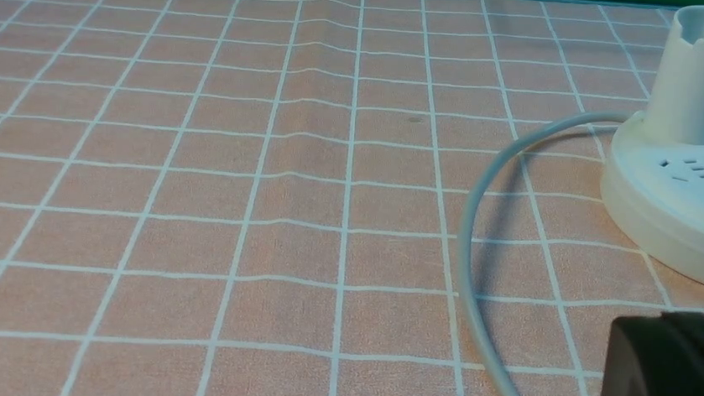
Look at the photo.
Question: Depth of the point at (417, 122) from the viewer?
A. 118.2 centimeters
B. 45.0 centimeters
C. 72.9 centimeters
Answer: B

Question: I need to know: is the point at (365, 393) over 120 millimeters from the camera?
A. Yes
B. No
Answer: A

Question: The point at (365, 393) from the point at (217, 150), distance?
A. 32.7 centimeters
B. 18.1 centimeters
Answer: B

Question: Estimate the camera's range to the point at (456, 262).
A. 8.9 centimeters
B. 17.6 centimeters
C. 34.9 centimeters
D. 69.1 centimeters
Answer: C

